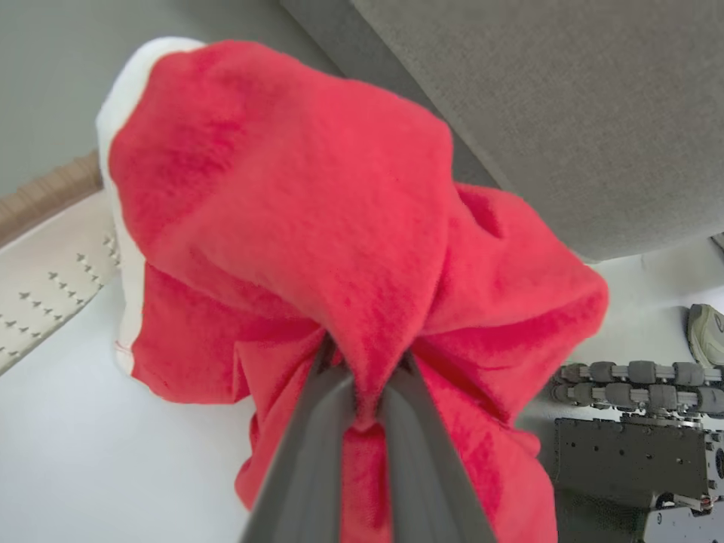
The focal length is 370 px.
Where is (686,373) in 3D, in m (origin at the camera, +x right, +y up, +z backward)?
(0.259, -0.081, -0.283)

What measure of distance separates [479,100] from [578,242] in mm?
141

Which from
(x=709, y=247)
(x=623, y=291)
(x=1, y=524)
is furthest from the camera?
(x=709, y=247)

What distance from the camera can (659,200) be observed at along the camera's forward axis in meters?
0.245

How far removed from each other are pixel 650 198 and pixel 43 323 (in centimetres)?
36.0

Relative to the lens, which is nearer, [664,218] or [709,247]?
[664,218]

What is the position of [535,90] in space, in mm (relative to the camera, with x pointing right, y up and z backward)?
(107, 112, -231)

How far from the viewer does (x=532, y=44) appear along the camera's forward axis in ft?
0.701

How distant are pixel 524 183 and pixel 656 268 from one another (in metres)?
0.455

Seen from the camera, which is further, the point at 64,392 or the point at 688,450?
the point at 688,450

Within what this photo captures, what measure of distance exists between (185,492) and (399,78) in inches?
12.10

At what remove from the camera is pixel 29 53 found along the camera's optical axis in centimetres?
26.1

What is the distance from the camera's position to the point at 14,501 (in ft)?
0.552

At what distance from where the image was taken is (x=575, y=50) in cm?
20.7

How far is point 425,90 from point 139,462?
0.303 metres

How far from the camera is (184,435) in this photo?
0.215 meters

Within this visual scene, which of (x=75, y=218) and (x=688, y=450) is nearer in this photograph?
(x=75, y=218)

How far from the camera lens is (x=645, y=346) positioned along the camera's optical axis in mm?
503

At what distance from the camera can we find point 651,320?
20.75 inches

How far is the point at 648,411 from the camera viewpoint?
29.7 cm

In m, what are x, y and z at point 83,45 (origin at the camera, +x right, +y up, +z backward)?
(-0.221, 0.180, -0.282)

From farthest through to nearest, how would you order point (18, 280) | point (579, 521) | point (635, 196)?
point (579, 521), point (635, 196), point (18, 280)

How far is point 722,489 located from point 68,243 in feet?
1.444
